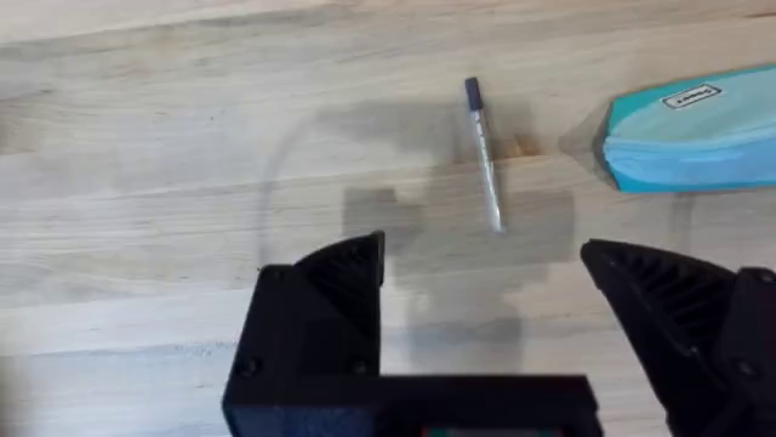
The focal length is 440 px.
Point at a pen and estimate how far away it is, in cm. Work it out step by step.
Position in the image: (473, 85)
Opposite edges: (471, 77), (499, 232)
Span in pixels = √((499 − 471)² + (232 − 77)²) = 158 px
Real span ≈ 12.6 cm
Depth = focal length × real span ÷ span in pixels = 440 × 12.6 ÷ 158 = 35.1 cm
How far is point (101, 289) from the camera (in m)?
0.392
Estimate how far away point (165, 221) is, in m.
0.380
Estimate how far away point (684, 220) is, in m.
0.362
